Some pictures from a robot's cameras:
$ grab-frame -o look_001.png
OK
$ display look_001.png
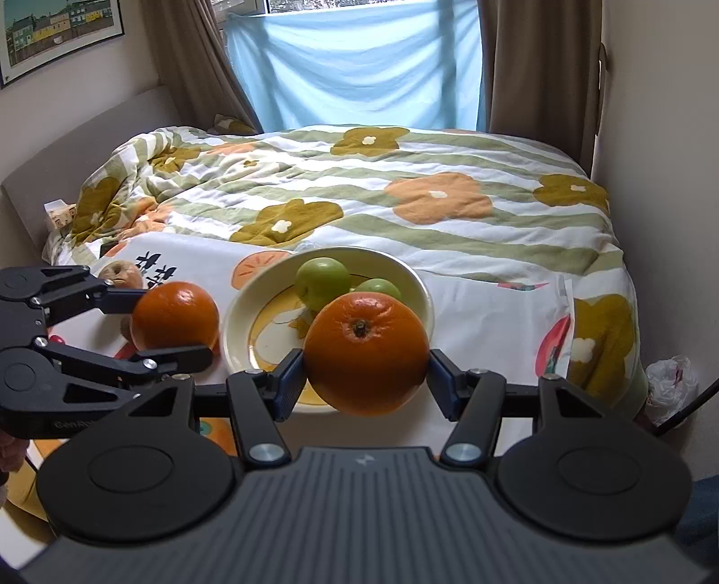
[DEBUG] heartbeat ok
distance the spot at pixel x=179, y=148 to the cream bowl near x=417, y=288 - 1.51 metres
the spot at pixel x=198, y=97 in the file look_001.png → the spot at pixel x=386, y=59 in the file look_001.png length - 1.10 metres
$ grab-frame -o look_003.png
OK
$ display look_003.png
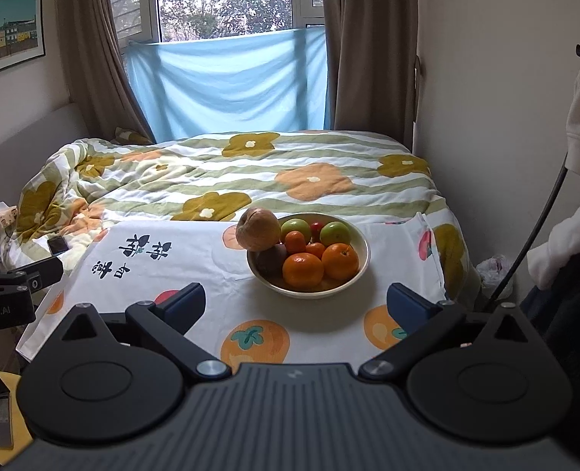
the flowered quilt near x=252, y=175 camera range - 1.12 metres
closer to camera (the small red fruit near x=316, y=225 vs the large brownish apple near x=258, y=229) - the large brownish apple
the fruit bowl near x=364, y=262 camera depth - 0.44 metres
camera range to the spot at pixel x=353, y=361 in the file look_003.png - 0.34 metres
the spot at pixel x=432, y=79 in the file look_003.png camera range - 1.13 metres
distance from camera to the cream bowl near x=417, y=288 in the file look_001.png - 0.32 metres
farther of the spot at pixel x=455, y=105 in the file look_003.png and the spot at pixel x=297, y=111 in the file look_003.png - the spot at pixel x=297, y=111 in the file look_003.png
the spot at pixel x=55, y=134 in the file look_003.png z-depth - 1.19 metres
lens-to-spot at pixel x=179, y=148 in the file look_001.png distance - 1.34 metres
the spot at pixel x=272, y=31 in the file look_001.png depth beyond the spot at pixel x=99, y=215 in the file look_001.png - 0.38 metres
